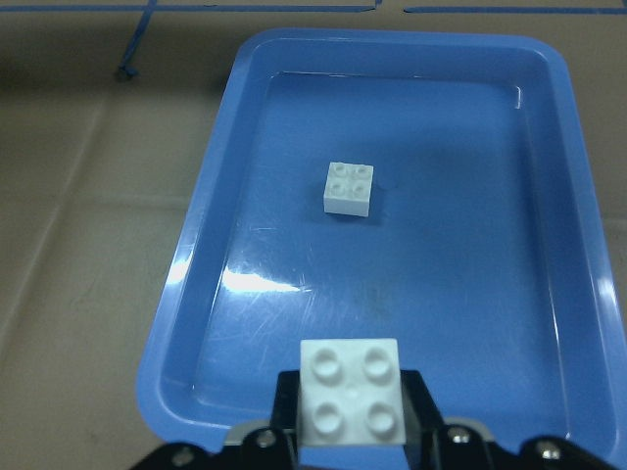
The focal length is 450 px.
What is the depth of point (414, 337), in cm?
28.2
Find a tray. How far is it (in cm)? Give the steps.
Position in the image: (475, 263)
Edges: (181, 236), (606, 251)
Size in the image = sqrt((606 - 181)^2 + (251 - 236)^2) = 425 px
Physical size: about 26.3 cm
Depth = focal length * physical size / size in the image = 450 * 26.3 / 425 = 27.8 cm
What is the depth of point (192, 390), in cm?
27.1
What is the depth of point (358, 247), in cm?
31.6
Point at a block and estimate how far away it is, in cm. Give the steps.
Position in the image: (351, 401)
Edges: (350, 340), (352, 445)
Size in the image = sqrt((352 - 350)^2 + (445 - 340)^2) = 105 px
Physical size: about 3.1 cm
Depth = focal length * physical size / size in the image = 450 * 3.1 / 105 = 13.3 cm
